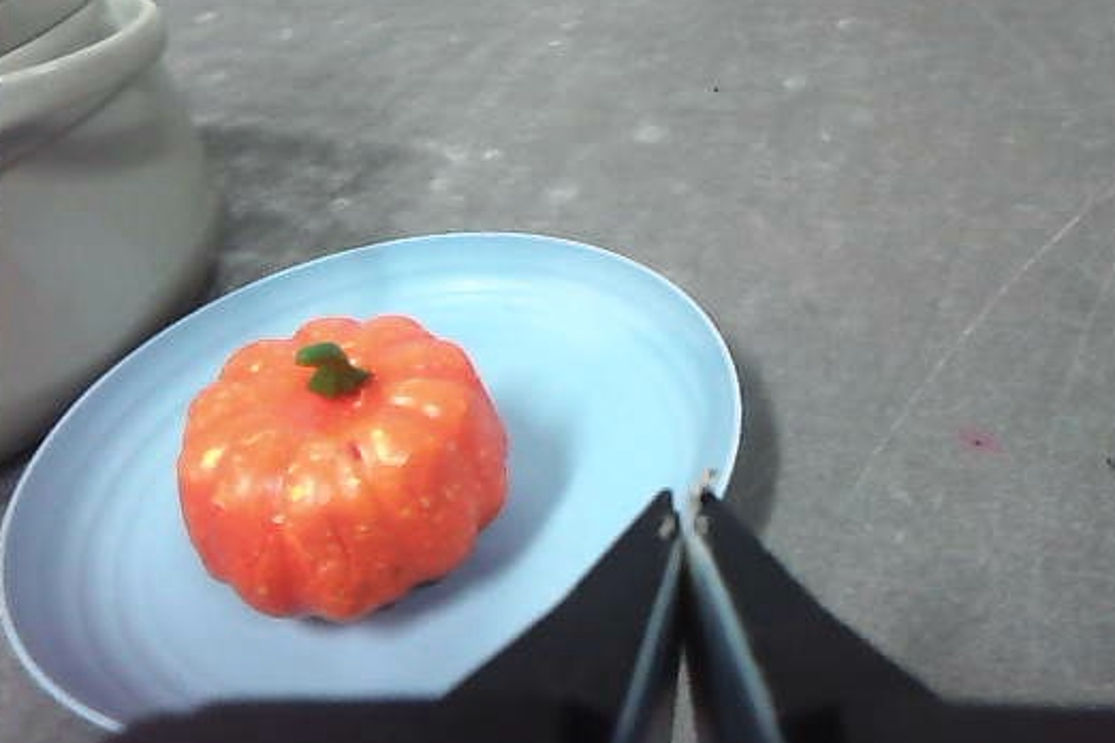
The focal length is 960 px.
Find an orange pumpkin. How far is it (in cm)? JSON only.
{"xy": [342, 481], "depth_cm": 21.8}
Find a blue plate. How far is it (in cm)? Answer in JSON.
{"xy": [605, 368], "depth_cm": 31.6}
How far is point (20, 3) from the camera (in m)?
0.265
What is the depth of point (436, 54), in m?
0.555
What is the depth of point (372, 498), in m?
0.220
